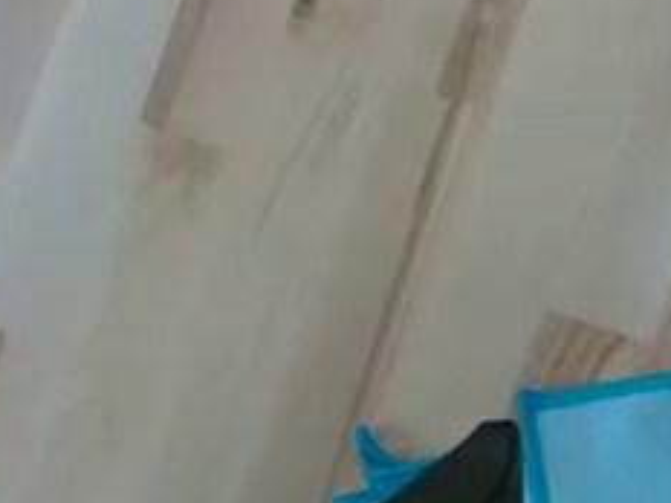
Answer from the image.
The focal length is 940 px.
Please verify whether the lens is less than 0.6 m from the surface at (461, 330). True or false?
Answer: True
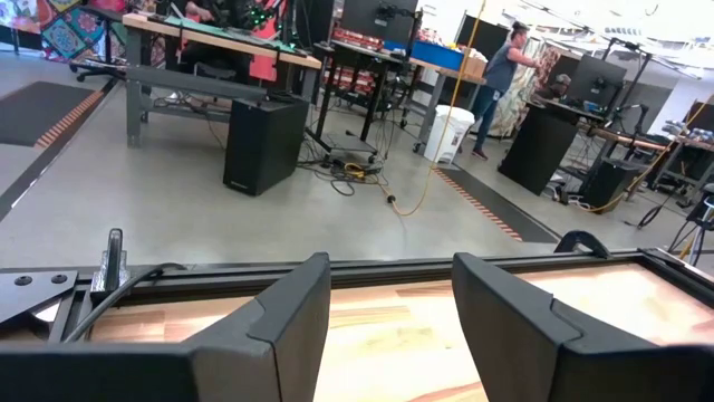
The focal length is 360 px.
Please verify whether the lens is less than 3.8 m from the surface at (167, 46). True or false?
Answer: True
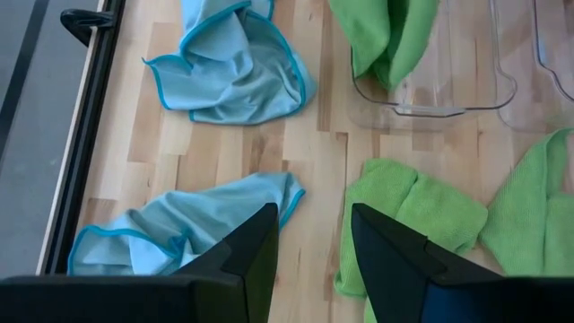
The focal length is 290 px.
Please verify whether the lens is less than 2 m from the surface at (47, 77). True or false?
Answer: True
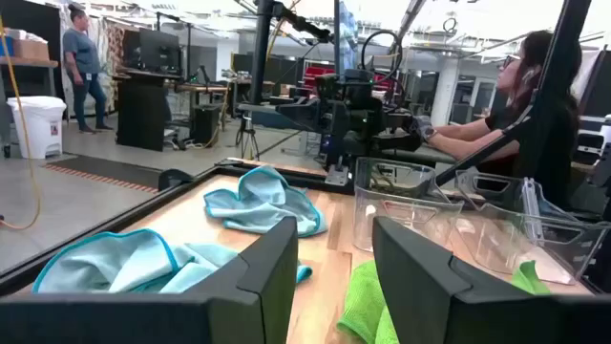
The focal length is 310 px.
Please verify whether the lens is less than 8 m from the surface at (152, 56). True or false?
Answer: True
